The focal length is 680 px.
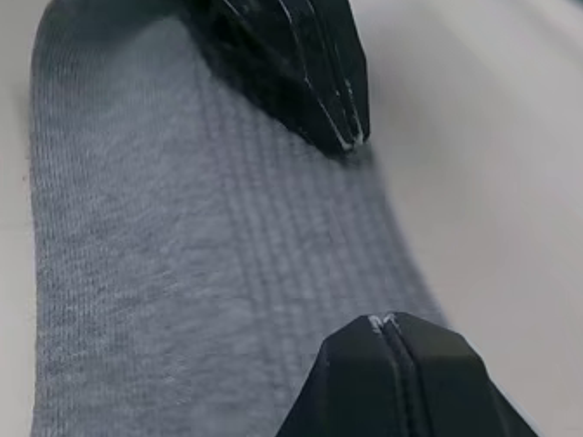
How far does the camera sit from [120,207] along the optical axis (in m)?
0.139

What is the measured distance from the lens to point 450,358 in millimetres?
73

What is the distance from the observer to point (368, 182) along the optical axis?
0.153 m

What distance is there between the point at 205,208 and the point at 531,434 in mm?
82

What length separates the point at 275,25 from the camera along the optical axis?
0.465 ft

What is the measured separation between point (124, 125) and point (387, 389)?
0.349ft

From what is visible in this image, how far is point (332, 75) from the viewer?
0.141m

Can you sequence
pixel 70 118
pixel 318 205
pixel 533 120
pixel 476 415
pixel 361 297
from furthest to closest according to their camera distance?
1. pixel 533 120
2. pixel 70 118
3. pixel 318 205
4. pixel 361 297
5. pixel 476 415

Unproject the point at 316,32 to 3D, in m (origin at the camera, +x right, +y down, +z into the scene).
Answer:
(0.005, -0.038, 0.141)

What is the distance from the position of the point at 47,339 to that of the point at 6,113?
90 millimetres

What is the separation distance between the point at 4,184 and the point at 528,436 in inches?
5.67

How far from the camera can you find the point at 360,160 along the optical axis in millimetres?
159

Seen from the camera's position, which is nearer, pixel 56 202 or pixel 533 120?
pixel 56 202

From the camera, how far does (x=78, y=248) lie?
13.5 cm

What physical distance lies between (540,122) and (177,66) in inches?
4.09

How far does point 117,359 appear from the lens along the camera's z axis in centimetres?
11.3

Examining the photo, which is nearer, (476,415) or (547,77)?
(476,415)

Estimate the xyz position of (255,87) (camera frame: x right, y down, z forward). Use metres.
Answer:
(-0.008, -0.030, 0.159)

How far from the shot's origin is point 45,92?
176 mm

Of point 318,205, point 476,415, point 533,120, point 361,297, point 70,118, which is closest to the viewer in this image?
point 476,415

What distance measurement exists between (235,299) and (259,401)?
0.020m

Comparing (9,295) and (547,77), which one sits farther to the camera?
(547,77)

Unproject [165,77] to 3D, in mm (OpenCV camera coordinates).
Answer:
(-30, -33, 165)
